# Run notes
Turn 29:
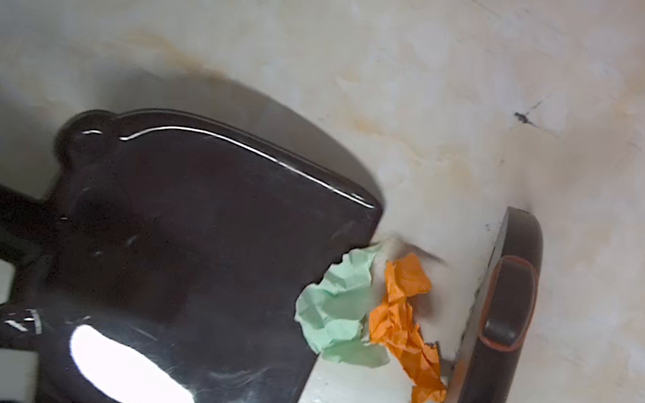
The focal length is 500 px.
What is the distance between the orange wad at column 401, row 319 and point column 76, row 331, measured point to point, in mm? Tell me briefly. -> About 163 millimeters apart.
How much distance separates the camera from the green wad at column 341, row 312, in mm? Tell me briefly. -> About 271 millimeters from the camera.
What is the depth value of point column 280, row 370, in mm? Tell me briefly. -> I'd say 280 millimeters.
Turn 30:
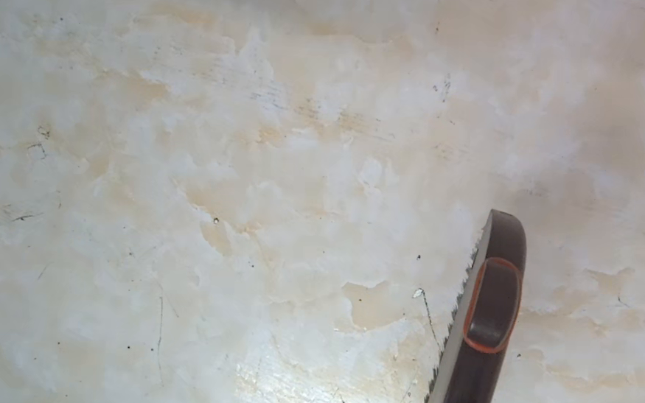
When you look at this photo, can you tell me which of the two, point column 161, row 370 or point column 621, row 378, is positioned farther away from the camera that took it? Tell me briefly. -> point column 161, row 370
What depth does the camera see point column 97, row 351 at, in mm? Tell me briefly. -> Depth: 390 millimeters.
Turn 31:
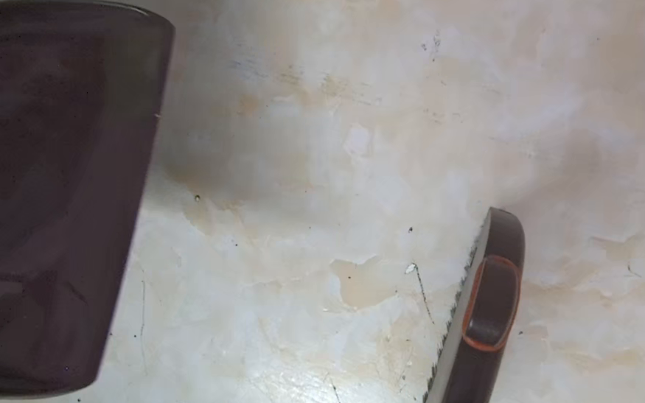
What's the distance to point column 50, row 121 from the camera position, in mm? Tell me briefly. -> The camera is 261 millimeters from point column 50, row 121.
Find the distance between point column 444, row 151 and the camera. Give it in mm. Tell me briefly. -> It's roughly 280 millimeters from the lens.
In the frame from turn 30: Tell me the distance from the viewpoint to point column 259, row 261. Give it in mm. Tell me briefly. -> Estimated at 347 millimeters.
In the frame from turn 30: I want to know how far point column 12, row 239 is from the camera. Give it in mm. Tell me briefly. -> Looks like 419 millimeters.
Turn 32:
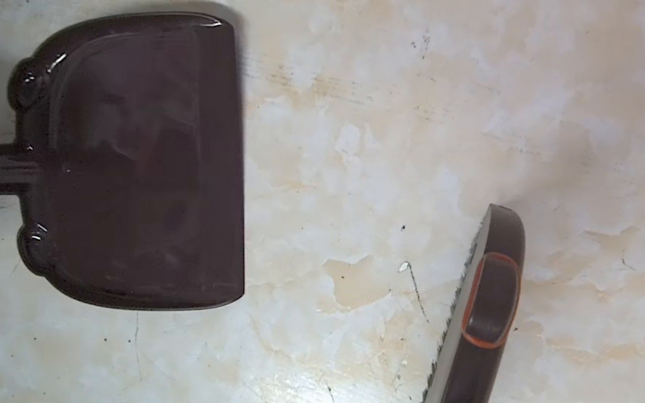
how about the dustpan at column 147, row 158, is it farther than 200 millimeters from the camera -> Yes
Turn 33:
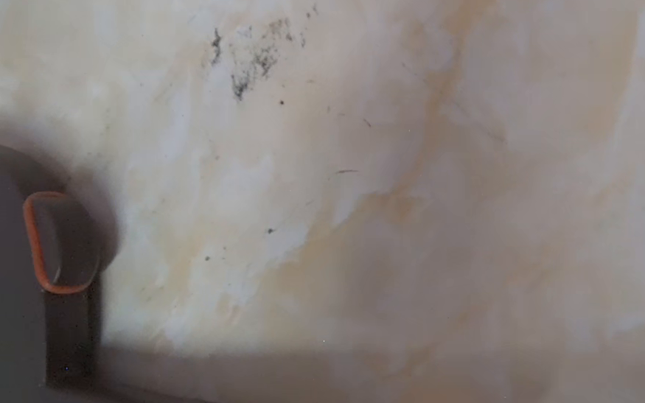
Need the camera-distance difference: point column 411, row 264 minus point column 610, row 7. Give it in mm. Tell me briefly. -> It's 26 millimeters deeper.
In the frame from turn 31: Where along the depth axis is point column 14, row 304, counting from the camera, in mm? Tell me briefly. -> 251 millimeters or so.
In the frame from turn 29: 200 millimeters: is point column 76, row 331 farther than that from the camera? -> Yes
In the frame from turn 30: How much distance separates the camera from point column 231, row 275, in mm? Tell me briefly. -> It's roughly 354 millimeters from the lens.
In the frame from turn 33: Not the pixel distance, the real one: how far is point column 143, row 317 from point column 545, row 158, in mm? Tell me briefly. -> Around 136 millimeters.
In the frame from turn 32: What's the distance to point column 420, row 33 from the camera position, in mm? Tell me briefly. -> It's roughly 287 millimeters from the lens.
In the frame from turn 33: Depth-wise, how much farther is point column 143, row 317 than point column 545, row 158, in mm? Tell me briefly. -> Point column 143, row 317 is 72 millimeters farther back.
